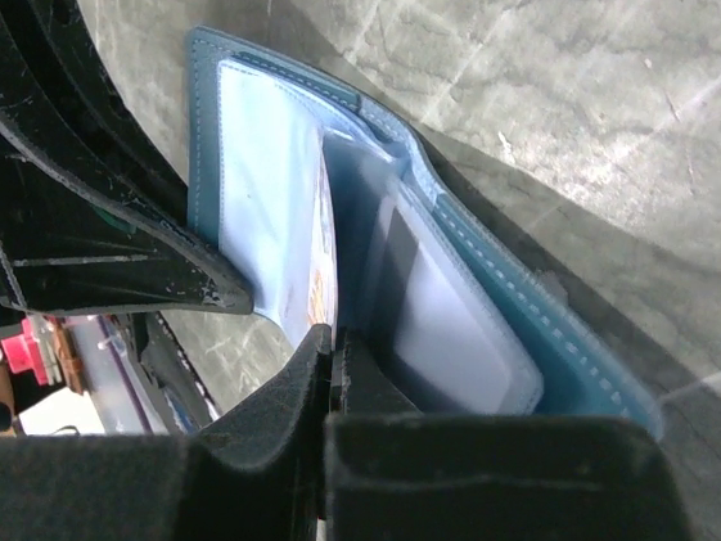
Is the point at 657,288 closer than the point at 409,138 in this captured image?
Yes

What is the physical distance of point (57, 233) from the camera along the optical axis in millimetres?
187

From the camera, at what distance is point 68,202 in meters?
0.182

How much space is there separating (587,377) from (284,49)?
0.124 m

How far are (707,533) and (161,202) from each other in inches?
6.88

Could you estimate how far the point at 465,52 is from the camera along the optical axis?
0.113 metres

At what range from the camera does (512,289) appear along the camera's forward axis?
0.110m

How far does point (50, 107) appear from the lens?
0.543 feet

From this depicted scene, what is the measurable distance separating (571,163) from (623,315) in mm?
29

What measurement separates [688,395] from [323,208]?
91 millimetres

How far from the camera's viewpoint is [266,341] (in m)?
0.240

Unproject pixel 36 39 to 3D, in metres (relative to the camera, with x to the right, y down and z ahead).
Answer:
(-0.097, -0.070, 0.166)

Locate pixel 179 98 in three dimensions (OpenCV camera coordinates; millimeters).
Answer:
(-79, -75, 241)

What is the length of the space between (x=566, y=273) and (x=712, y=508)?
4.9 cm

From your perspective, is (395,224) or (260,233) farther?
(260,233)

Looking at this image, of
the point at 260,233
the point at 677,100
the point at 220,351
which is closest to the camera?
the point at 677,100

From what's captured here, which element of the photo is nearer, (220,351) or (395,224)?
(395,224)

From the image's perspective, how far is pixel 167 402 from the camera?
1.350 feet

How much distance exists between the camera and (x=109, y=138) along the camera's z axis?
0.601 feet

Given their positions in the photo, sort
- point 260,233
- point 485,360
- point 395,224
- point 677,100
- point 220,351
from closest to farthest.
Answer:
point 677,100 → point 485,360 → point 395,224 → point 260,233 → point 220,351

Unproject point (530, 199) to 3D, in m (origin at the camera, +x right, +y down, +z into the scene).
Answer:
(0.034, -0.014, 0.111)

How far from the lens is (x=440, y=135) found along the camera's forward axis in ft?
0.411

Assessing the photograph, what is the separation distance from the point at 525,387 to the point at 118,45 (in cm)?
27.7
